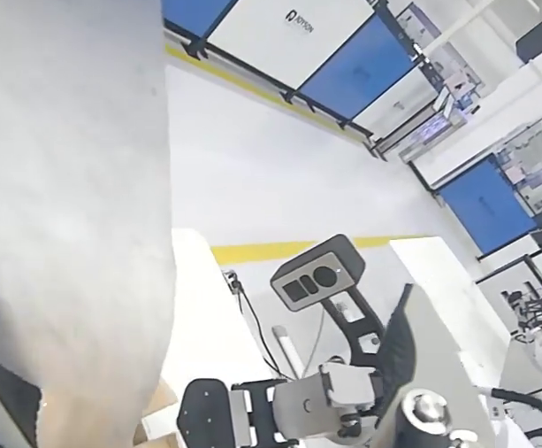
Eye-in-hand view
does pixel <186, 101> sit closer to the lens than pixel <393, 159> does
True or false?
true
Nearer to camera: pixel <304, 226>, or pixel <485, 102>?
pixel <304, 226>
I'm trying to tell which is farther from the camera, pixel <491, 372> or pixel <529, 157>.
pixel <529, 157>
